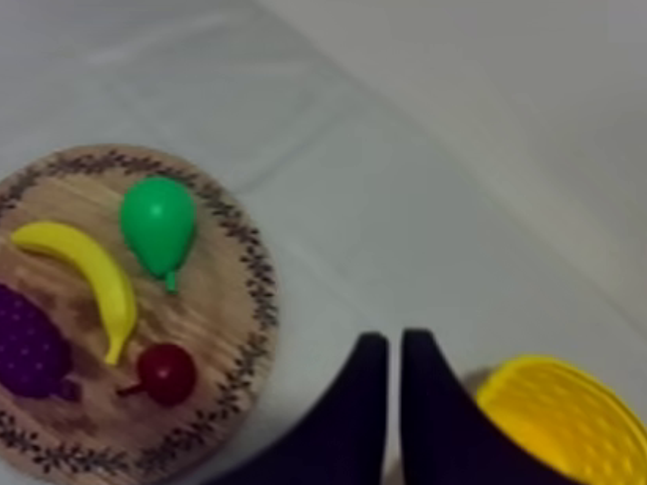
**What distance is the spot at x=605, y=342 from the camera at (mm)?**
559 mm

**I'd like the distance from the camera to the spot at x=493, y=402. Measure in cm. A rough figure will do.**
49 cm

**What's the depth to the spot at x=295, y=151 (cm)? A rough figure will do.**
59 cm

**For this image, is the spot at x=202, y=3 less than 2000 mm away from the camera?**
yep

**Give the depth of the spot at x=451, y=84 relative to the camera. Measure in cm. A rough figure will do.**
57 cm

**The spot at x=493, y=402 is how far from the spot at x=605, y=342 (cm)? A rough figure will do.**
15 cm

